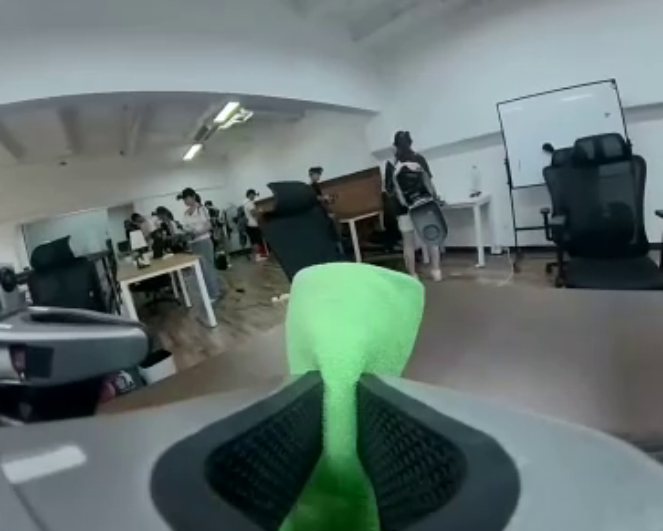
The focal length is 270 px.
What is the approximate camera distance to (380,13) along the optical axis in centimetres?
253.3

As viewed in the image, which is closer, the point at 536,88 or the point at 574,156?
the point at 574,156

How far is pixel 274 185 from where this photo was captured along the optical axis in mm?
1271

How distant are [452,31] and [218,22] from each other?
2.588 m

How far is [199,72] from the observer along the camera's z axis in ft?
6.002

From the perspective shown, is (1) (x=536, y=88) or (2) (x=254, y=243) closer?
(1) (x=536, y=88)

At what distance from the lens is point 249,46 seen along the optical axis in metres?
2.068

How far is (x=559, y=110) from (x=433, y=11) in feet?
6.147

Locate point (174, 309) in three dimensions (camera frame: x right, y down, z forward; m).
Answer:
(-2.218, 0.648, 3.639)

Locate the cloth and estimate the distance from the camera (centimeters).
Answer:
(346, 347), 11.0 centimeters

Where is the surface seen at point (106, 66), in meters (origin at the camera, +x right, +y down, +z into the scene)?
(-1.633, -1.372, 1.361)

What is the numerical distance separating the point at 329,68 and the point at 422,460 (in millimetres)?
3510

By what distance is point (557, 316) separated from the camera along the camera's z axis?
0.377 metres

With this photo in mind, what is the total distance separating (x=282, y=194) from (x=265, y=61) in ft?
6.254

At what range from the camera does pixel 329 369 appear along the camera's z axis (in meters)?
0.107

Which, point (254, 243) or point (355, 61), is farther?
point (254, 243)

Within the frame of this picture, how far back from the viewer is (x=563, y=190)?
4.292 ft

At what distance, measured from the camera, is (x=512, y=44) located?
2053 mm
